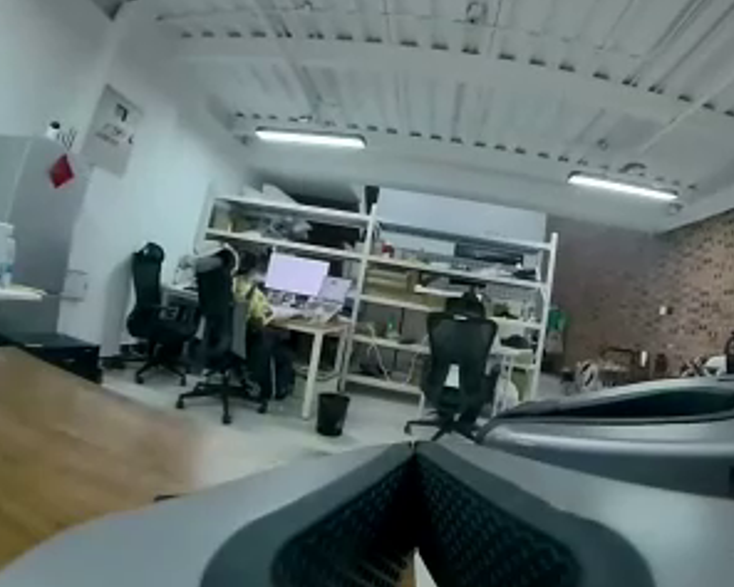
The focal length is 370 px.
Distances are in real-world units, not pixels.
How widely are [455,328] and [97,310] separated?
257.6 cm

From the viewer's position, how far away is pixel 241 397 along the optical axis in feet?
9.20

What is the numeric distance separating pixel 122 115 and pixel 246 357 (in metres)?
1.95

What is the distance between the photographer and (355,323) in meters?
3.51

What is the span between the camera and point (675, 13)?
1.20 metres

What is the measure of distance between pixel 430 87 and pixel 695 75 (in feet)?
6.37

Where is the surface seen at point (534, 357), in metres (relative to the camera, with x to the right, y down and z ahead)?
(1.488, 0.614, 3.150)

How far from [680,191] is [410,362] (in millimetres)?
3406

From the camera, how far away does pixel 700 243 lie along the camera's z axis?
280.3 cm

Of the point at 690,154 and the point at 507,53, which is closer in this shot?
the point at 507,53

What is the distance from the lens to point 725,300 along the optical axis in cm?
243.0

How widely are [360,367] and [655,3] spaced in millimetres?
3631

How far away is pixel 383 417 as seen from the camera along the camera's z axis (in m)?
2.96

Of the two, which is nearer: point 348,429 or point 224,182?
point 348,429

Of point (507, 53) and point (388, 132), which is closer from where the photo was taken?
point (507, 53)

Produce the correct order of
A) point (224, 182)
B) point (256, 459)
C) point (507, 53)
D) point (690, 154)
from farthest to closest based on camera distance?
point (224, 182)
point (690, 154)
point (507, 53)
point (256, 459)

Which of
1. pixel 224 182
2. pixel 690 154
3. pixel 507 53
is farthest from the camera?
pixel 224 182

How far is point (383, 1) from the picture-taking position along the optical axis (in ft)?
5.89

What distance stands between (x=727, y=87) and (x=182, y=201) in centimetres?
450.6

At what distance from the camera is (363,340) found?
3438 millimetres

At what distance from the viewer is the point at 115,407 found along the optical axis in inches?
25.98

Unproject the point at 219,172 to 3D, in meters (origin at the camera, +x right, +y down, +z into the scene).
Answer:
(-1.616, -1.270, 3.799)

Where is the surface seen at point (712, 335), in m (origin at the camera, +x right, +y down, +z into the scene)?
(3.078, 0.494, 2.546)
